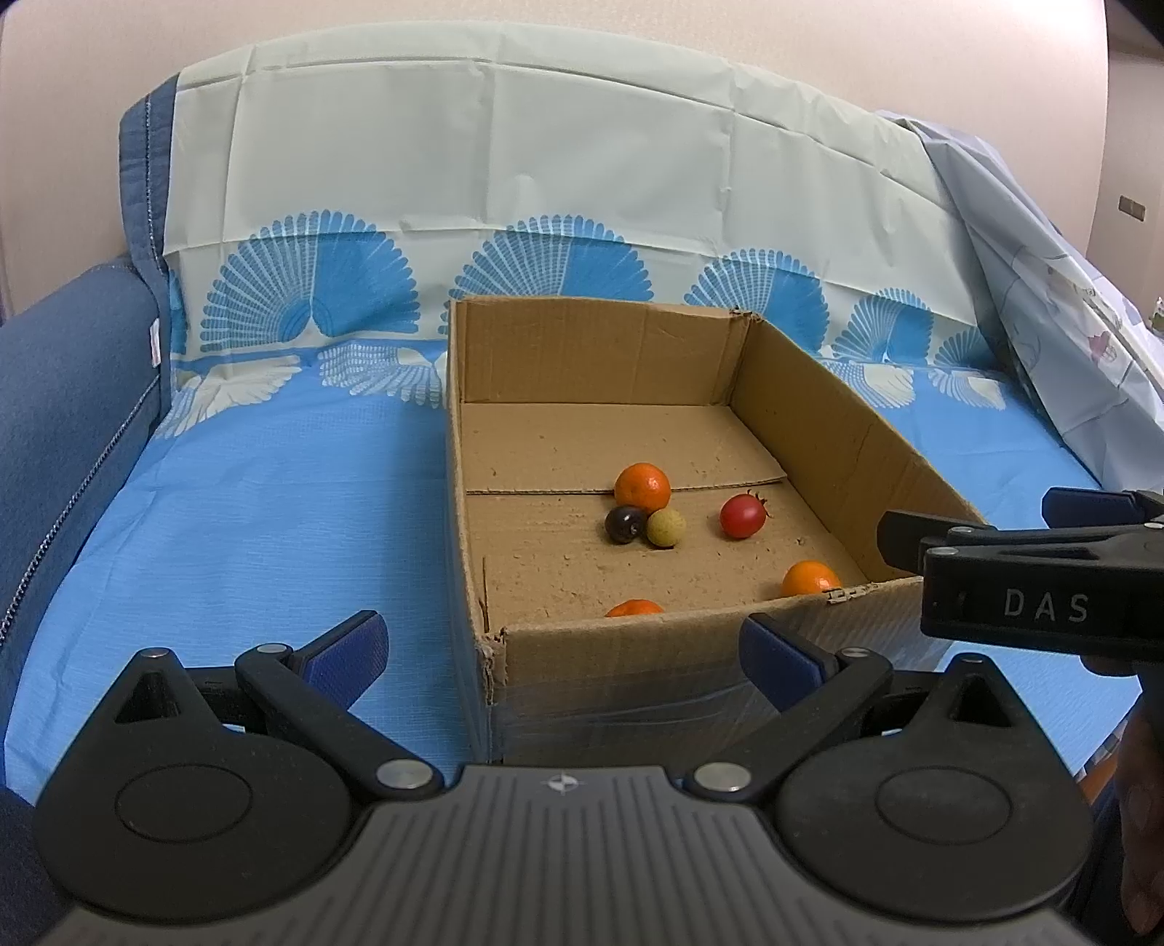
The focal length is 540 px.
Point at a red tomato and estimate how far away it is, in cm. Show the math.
Pixel: (743, 515)
Edge pixels: (739, 493), (747, 538)
Apparent size = √((747 − 739)² + (538 − 493)²) = 46 px
Real size ≈ 3.3 cm
Depth = focal length × real size ÷ apparent size = 540 × 3.3 ÷ 46 = 38.7 cm
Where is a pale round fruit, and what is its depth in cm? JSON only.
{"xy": [666, 526], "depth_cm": 35.7}
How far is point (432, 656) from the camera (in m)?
0.30
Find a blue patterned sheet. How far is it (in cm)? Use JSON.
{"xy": [255, 525], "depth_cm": 36.9}
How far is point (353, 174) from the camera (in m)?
0.51
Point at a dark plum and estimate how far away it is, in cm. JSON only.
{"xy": [624, 522], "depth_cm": 35.6}
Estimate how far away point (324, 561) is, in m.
0.35
